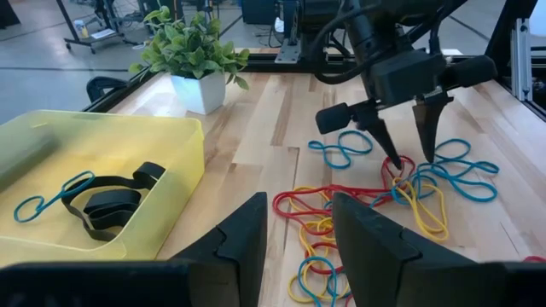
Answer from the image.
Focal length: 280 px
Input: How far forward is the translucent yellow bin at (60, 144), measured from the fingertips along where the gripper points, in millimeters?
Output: 275 millimeters.
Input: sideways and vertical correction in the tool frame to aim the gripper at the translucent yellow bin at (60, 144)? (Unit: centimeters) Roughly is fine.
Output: Left by 32 centimeters and down by 6 centimeters.
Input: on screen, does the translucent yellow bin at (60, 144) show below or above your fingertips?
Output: Above.
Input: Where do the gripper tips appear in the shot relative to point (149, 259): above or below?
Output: Above.
